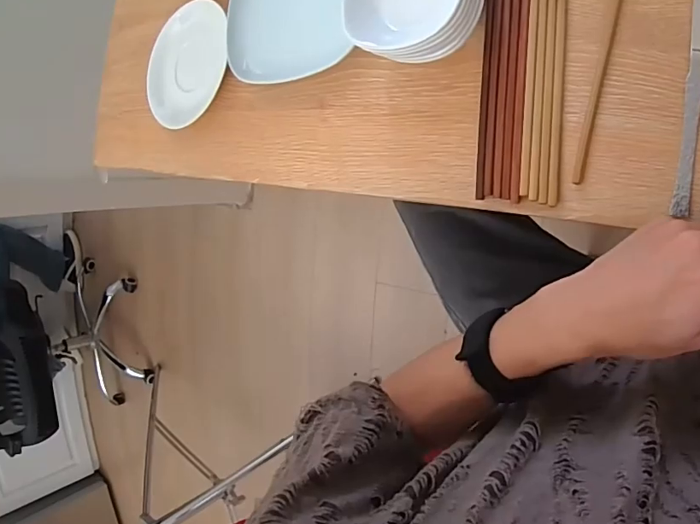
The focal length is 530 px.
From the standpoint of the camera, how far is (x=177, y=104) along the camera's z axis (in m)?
0.562

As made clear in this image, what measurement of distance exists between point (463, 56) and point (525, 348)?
23.6 cm

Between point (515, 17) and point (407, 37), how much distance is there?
0.090 metres

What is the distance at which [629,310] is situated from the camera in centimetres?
24.7

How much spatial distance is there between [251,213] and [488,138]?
1.285 m

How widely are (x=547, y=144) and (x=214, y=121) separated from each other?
0.362 m

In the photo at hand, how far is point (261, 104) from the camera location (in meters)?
0.513

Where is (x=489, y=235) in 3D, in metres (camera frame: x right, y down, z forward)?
(0.171, -0.033, 0.630)

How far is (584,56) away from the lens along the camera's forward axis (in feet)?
1.116

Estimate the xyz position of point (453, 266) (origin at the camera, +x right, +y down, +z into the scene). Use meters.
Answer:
(0.132, 0.006, 0.661)

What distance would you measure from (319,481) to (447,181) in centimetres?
24.4

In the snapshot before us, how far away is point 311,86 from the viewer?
475mm

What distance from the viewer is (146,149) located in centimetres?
63.6

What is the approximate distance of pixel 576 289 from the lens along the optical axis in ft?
0.930

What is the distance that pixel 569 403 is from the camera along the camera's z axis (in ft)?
1.224

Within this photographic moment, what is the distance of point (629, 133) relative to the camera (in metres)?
0.327

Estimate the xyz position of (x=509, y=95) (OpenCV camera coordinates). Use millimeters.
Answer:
(116, -127, 370)
